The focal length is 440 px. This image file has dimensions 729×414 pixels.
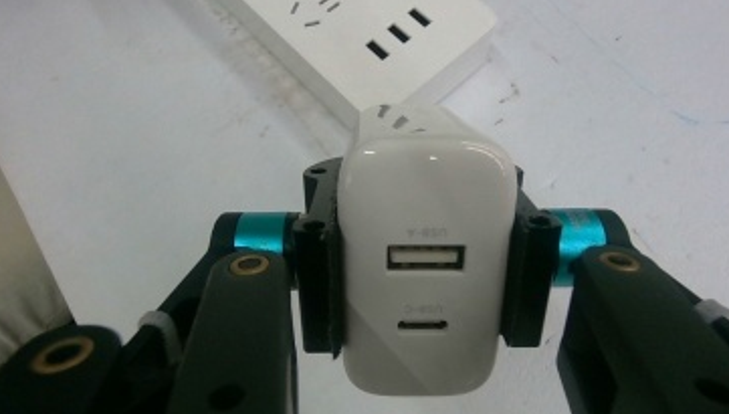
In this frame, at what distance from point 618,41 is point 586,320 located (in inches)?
9.02

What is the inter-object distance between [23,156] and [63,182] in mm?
30

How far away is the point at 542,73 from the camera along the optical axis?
0.237 meters

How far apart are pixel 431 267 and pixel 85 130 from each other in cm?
22.9

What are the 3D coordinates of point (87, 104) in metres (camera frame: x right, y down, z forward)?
(-0.152, -0.056, 0.244)

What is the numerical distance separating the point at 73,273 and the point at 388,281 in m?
0.192

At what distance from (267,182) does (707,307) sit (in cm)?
18.8

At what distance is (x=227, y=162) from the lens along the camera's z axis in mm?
228

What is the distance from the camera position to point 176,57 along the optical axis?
0.251m

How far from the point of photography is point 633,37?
0.797 feet

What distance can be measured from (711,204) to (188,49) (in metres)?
0.286

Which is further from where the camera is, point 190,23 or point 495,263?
point 190,23

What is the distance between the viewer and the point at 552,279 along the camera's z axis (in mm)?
85

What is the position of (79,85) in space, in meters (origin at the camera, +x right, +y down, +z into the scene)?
(-0.159, -0.067, 0.248)

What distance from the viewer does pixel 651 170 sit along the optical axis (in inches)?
8.48

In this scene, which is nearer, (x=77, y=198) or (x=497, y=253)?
(x=497, y=253)

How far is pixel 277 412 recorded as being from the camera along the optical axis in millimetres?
47

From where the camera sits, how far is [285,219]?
92 millimetres

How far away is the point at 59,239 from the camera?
21.8 cm

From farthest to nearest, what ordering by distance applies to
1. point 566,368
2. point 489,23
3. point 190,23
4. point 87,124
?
point 190,23 → point 87,124 → point 489,23 → point 566,368

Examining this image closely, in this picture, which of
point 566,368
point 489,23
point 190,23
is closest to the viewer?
point 566,368

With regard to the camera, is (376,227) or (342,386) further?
(342,386)

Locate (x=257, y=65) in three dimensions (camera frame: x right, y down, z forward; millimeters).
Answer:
(-59, -79, 247)
